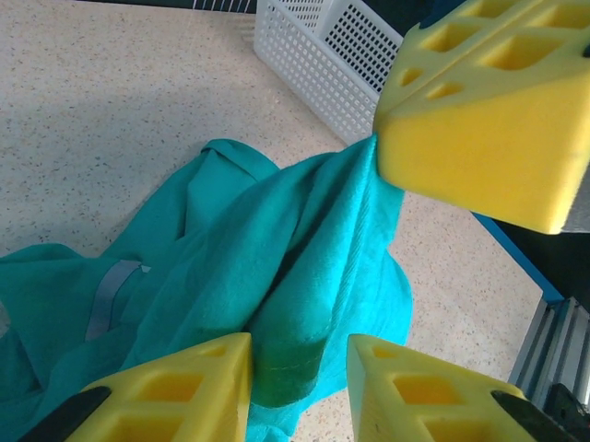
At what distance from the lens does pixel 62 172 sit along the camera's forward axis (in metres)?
0.318

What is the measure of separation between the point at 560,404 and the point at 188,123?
21.99 inches

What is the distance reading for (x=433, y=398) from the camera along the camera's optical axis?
0.234 feet

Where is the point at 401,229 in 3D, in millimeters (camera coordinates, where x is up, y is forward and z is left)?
(-13, 499, -148)

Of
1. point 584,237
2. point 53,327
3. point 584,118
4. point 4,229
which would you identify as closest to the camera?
point 584,118

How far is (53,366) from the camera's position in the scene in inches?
8.20

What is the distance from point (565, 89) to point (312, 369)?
76 millimetres

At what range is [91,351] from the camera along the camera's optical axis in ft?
0.664

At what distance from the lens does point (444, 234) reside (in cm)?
54.0

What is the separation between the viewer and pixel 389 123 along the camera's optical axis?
7.3 cm

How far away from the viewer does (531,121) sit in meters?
0.061

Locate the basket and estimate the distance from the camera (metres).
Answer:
(313, 55), 0.489 metres

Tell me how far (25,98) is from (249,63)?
1.042ft

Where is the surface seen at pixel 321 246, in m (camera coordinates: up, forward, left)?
(-0.006, 0.086, -0.006)

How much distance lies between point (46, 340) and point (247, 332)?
0.187 metres

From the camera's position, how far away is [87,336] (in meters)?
0.218

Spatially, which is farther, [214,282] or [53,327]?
[53,327]

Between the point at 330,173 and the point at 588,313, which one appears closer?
the point at 330,173
